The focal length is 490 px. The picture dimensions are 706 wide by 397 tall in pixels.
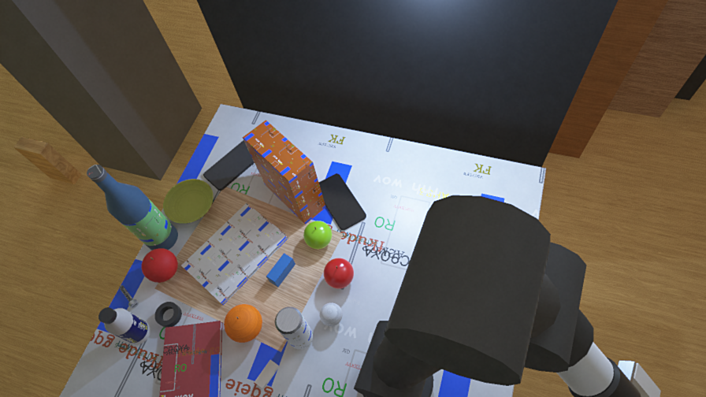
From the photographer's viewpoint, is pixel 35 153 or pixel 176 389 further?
pixel 35 153

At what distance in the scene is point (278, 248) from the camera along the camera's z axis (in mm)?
1139

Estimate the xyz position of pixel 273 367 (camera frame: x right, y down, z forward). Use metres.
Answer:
(-0.163, 0.346, 0.997)

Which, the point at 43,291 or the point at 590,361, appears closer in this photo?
the point at 590,361

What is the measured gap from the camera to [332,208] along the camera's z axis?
3.841 ft

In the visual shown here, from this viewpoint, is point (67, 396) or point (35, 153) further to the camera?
point (35, 153)

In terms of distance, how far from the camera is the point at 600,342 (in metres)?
1.780

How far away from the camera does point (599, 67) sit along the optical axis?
171.5 centimetres

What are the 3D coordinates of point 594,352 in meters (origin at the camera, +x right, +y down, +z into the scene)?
(0.285, 0.182, 0.575)

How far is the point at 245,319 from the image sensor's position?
0.990m

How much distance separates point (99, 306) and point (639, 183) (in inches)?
91.65

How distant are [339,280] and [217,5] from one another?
72.4 cm

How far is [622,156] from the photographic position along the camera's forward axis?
2.152m

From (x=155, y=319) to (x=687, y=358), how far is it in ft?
5.820

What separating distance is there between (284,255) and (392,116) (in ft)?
1.667

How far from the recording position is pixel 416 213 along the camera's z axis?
115.3cm

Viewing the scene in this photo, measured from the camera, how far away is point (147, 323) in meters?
1.072
